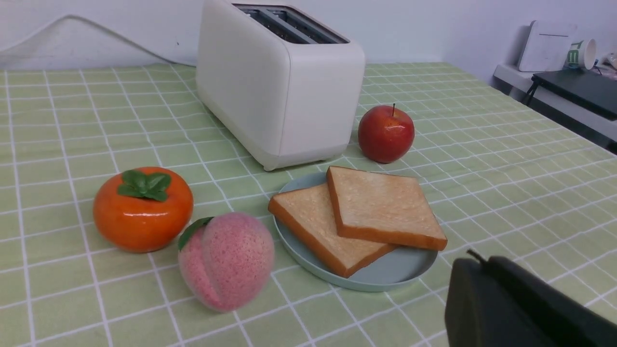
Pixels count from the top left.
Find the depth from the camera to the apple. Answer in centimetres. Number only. 59.3
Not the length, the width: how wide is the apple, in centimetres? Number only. 7.9
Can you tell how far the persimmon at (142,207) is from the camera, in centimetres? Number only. 37.5
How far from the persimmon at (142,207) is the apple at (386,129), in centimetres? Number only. 34.3
